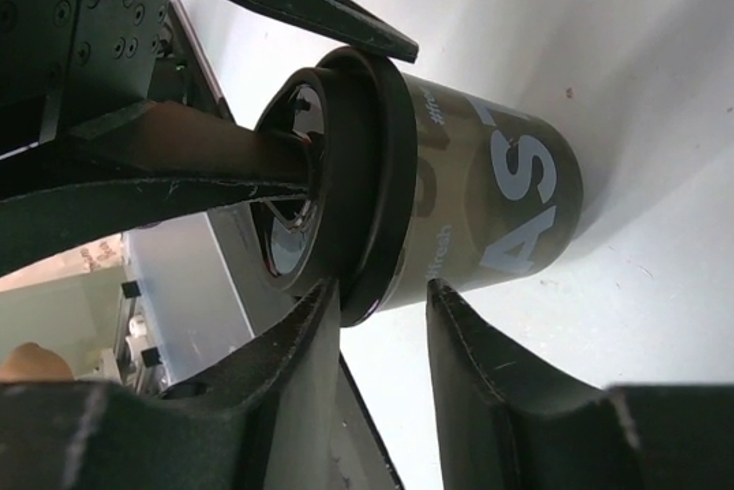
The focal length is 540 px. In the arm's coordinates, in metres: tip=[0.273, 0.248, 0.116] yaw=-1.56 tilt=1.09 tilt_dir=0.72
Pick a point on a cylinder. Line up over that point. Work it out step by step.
Cylinder: at (450, 184)
Where the gripper would land: (390, 284)
Error right in the image ≈ 0.007 m
Error up in the image ≈ 0.028 m
Image right, in the arm's axes = (cos(yaw), sin(yaw)) = (cos(-1.56), sin(-1.56)) = (0.011, -1.000)
Image up, in the arm's axes = (-sin(yaw), cos(yaw)) = (1.000, 0.011)
Move = error right × image right + error up × image up = 0.007 × (0.011, -1.000) + 0.028 × (1.000, 0.011) = (0.028, -0.007) m
Goal = tip + move = (0.273, 0.248) + (0.028, -0.007) = (0.301, 0.241) m
Distance to move = √(0.028² + (-0.007)²) = 0.029 m
Lined up before moving (within 0.02 m)? 0.029 ≥ 0.02, so no
